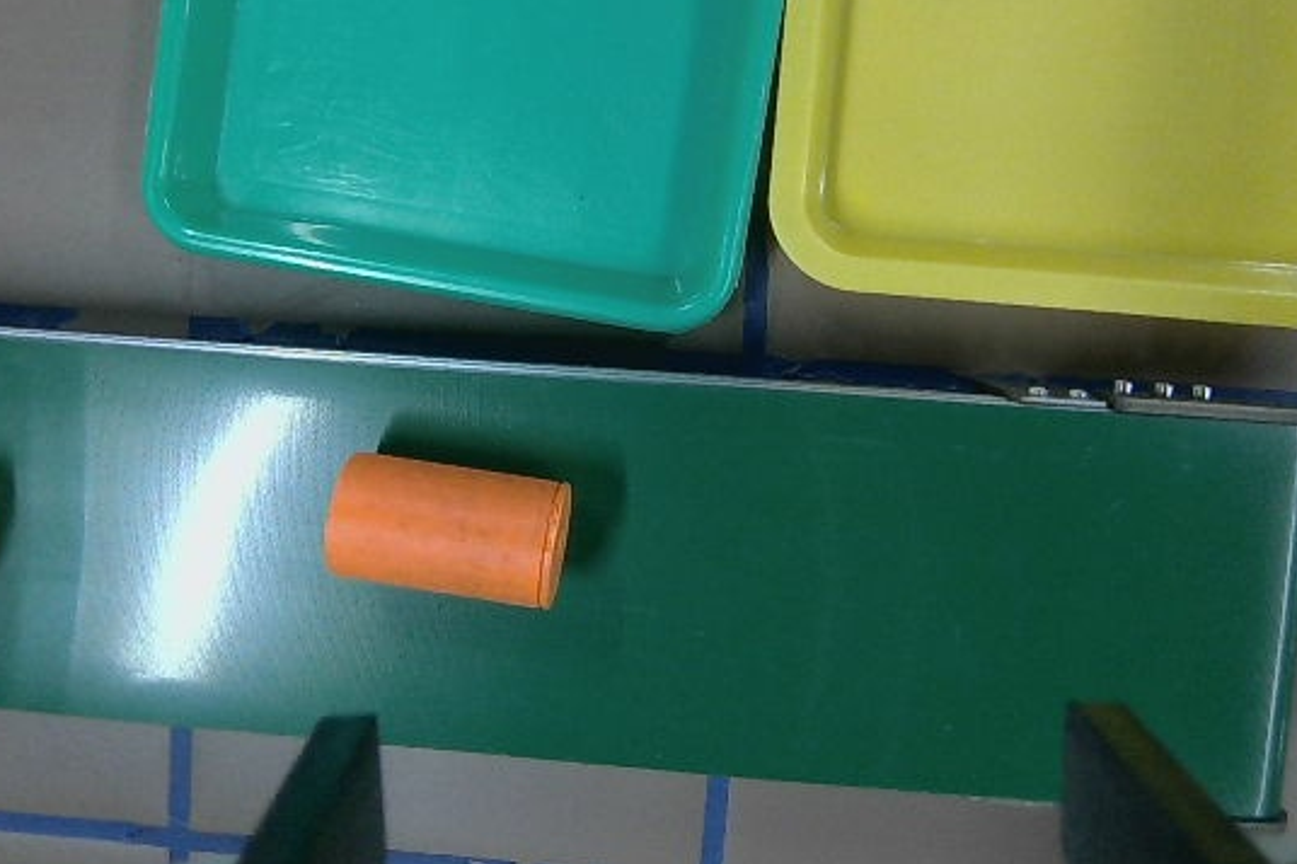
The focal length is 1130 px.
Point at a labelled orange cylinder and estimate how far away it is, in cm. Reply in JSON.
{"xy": [410, 523], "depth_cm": 40.6}
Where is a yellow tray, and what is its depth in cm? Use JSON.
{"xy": [1092, 44], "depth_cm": 46.1}
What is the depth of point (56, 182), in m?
0.496
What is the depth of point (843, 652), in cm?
42.2
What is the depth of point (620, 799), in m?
0.504
